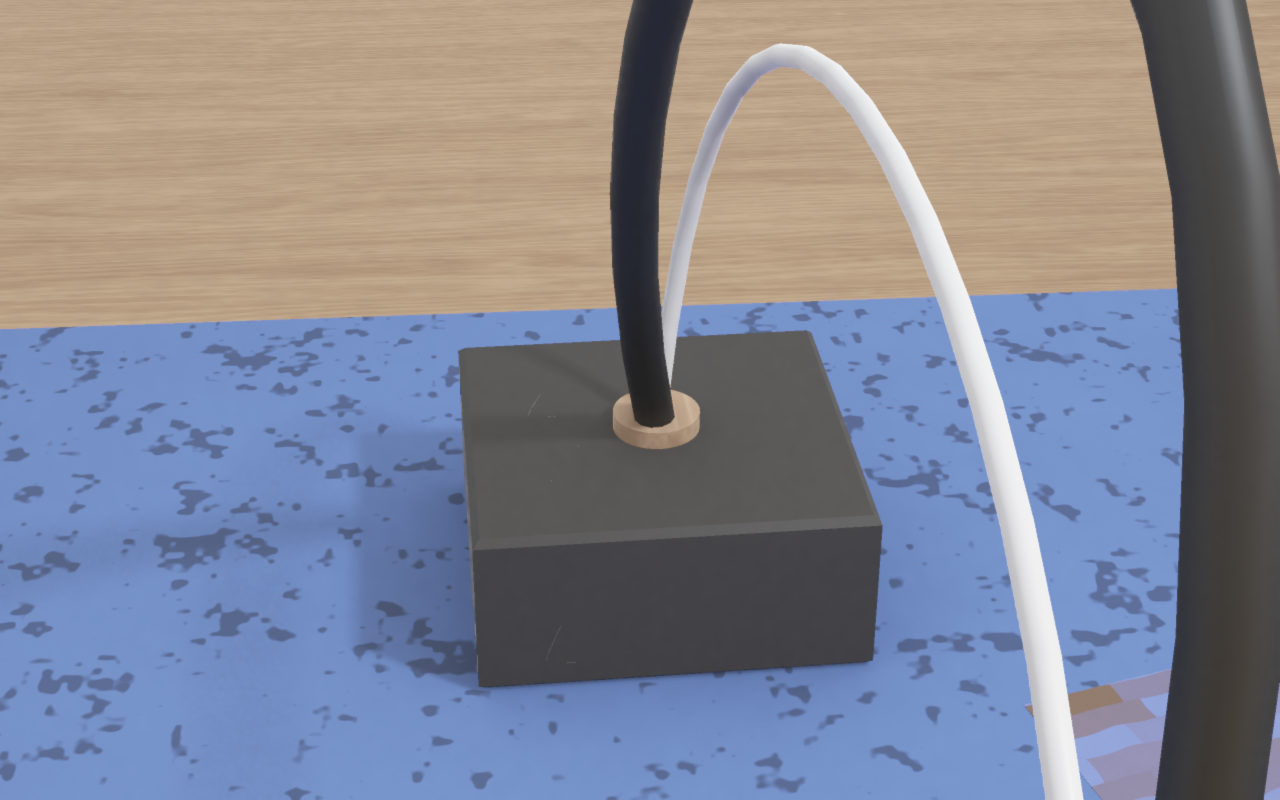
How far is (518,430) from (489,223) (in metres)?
2.289

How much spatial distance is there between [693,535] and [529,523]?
42 mm

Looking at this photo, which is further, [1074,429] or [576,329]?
[576,329]

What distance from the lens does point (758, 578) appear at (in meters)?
0.549

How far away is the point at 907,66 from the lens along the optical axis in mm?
3337

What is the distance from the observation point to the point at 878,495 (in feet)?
2.098

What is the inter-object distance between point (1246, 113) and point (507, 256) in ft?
8.419

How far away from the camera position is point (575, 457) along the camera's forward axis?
56.8 centimetres

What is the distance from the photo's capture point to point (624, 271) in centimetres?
50.5

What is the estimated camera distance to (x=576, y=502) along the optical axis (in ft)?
1.803

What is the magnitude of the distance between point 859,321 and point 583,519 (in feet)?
0.719

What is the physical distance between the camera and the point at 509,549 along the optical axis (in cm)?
53.5

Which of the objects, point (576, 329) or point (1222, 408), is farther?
point (576, 329)

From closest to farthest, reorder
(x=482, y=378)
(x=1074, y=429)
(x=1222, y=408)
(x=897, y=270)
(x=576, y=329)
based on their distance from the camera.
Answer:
(x=1222, y=408) → (x=482, y=378) → (x=1074, y=429) → (x=576, y=329) → (x=897, y=270)

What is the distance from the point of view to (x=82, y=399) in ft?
2.256

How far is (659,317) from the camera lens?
1.740ft

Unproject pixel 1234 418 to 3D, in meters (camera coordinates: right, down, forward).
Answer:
(0.060, 0.002, 0.214)

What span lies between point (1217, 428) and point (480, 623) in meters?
0.351

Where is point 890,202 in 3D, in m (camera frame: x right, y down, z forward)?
(0.344, -0.271, 2.908)

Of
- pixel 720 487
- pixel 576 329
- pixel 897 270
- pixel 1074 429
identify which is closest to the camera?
pixel 720 487

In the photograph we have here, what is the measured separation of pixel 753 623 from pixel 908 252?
2259 mm

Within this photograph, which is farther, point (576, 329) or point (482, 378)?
point (576, 329)

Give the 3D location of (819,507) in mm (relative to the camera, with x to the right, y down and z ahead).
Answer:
(46, 28, 548)
